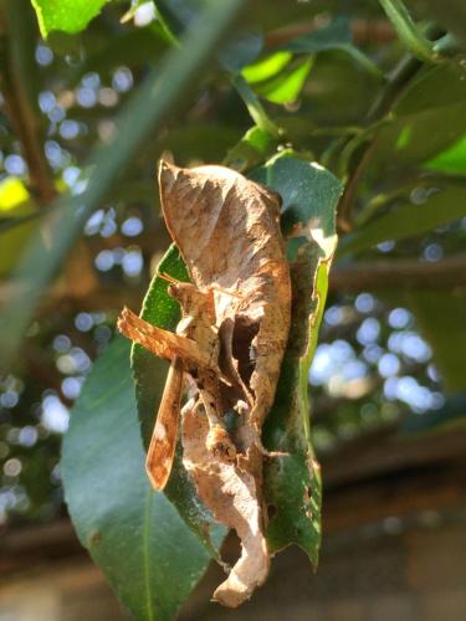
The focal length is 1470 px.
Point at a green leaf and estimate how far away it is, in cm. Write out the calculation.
Position in the image: (290, 403)
Edges: (271, 548), (290, 153)
Size in pixels = √((290 - 271)² + (548 - 153)²) = 395 px
Actual size ≈ 6.4 cm
Depth = focal length · actual size / size in pixels = 1470 · 6.4 / 395 = 23.8 cm
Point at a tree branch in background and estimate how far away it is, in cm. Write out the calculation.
Position in the image: (368, 147)
Edges: (338, 226), (409, 55)
Size in pixels = √((409 - 338)² + (226 - 55)²) = 185 px
Actual size ≈ 3.9 cm
Depth = focal length · actual size / size in pixels = 1470 · 3.9 / 185 = 31.0 cm
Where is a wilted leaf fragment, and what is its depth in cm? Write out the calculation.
Position in the image: (242, 345)
Edges: (220, 167), (242, 599)
Size in pixels = √((242 - 220)² + (599 - 167)²) = 433 px
Actual size ≈ 7.1 cm
Depth = focal length · actual size / size in pixels = 1470 · 7.1 / 433 = 24.1 cm
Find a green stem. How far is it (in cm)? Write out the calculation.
Position in the image: (255, 106)
Edges: (234, 76), (275, 135)
Size in pixels = √((275 - 234)² + (135 - 76)²) = 72 px
Actual size ≈ 1.4 cm
Depth = focal length · actual size / size in pixels = 1470 · 1.4 / 72 = 28.6 cm
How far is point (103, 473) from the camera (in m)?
0.29
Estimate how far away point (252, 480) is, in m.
0.23
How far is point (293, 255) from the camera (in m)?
0.25
